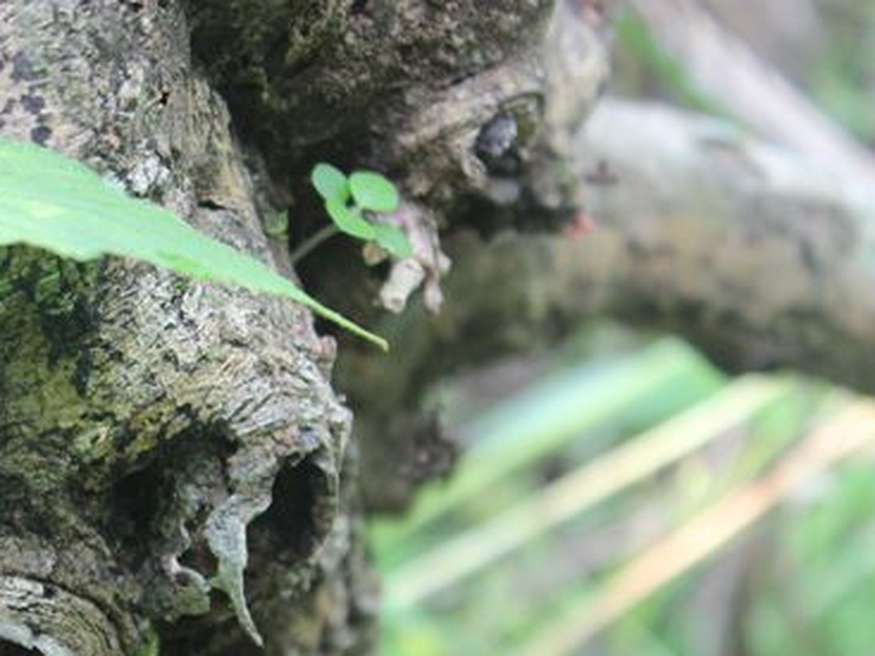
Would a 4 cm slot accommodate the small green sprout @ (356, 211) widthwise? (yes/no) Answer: Yes
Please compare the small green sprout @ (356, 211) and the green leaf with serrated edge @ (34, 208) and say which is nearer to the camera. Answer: The green leaf with serrated edge
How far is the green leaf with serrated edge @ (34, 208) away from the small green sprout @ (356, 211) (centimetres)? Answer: 11.8 cm
